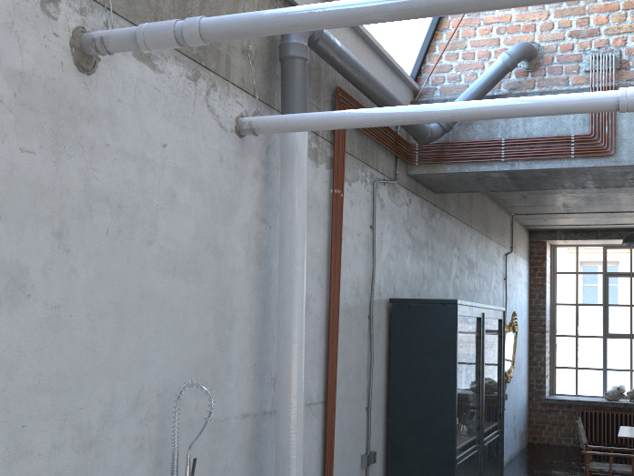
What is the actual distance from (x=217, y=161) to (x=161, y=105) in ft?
1.77

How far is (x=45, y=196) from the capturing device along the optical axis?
2.90 metres

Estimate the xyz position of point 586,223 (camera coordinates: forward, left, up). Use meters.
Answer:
(13.69, -4.60, 0.25)

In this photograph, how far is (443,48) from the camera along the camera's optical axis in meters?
7.33

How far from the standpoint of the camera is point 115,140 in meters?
3.29

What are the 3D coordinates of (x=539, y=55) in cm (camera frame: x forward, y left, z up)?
(698, -193, 157)

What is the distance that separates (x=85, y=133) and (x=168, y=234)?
68 cm

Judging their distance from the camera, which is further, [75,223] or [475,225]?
[475,225]

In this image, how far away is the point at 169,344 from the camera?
362 cm

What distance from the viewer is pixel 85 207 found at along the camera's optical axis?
10.2ft

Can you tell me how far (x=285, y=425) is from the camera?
4.22 metres

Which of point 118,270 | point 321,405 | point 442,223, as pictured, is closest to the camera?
point 118,270

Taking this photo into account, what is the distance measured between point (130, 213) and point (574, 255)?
523 inches

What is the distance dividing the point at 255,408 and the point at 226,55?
6.17 feet

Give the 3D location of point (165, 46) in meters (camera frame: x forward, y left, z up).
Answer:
(2.96, 0.55, 0.69)

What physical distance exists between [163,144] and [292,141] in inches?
37.8

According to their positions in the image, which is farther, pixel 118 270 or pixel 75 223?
pixel 118 270

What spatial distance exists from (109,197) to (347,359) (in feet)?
9.60

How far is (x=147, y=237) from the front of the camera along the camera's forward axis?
348 centimetres

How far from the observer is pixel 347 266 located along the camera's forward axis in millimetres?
5793

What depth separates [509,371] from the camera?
1224 cm

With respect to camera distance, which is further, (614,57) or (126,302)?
(614,57)

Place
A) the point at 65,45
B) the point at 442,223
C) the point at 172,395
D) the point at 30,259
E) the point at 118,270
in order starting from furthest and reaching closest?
the point at 442,223
the point at 172,395
the point at 118,270
the point at 65,45
the point at 30,259
